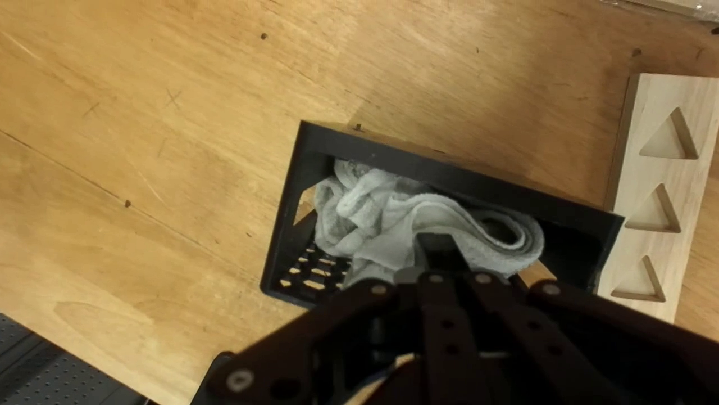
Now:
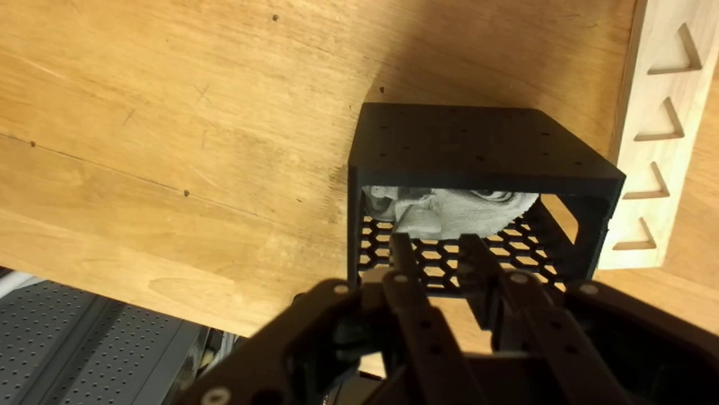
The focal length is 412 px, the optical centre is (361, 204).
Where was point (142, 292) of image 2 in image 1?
[44, 316]
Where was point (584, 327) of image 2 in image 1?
on the gripper
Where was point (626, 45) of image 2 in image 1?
[616, 123]
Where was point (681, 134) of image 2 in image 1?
[676, 229]
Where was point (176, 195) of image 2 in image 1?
[115, 204]
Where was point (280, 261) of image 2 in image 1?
[212, 305]
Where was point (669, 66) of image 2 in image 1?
[662, 151]
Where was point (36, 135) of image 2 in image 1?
out of view
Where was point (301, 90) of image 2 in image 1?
[275, 113]
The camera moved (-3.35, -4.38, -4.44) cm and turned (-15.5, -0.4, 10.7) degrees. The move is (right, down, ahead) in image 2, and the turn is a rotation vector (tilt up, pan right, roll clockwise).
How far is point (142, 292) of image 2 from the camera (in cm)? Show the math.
Match in image 1: (44, 316)
Lens distortion: small
Corrected for the turn = (44, 316) rotated by (15.5, 0.4, -10.7) degrees = (80, 255)
Disparity in x = 80 - 142 = -62 px
Pixels from centre = 80 - 361 = -281 px
Depth = (focal length * move right - pixels from centre * move ahead) / disparity = (412 * (-3.35) - (-281) * (-4.44)) / (-62) = (-1380.2 - 1247.64) / (-62) = -2627.84 / (-62) = 42.4 cm
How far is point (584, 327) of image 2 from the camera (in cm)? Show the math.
Match in image 1: it moves with the camera, so can't triangulate
Depth by eye: about 11.5 cm
